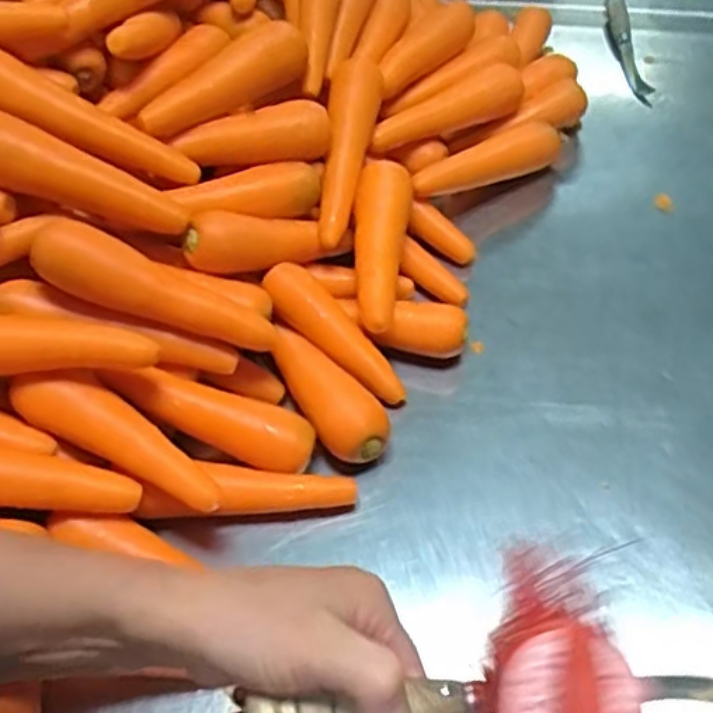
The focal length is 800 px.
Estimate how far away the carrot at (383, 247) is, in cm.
69.6
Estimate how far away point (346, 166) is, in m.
0.715
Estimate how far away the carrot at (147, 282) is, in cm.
59.7
